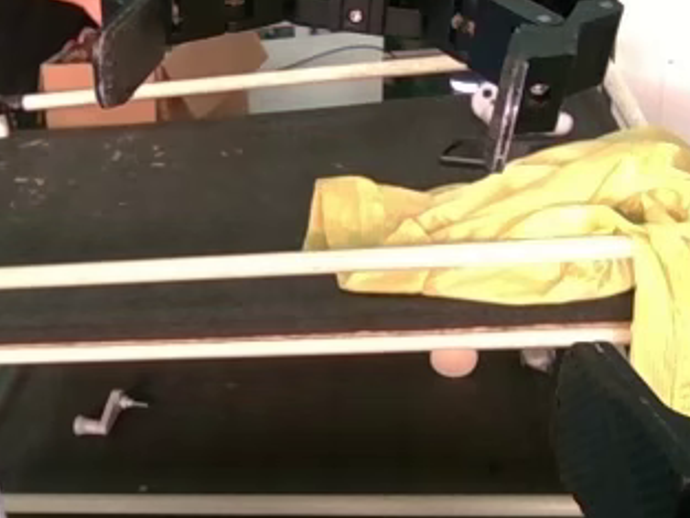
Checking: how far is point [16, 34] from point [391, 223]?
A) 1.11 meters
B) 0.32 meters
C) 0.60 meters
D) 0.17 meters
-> A
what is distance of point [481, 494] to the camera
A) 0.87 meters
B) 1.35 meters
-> B
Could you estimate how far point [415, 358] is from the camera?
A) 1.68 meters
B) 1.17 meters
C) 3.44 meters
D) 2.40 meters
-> A
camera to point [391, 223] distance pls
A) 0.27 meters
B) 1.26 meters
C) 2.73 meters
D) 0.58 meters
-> B
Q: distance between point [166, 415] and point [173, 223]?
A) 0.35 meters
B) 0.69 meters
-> A
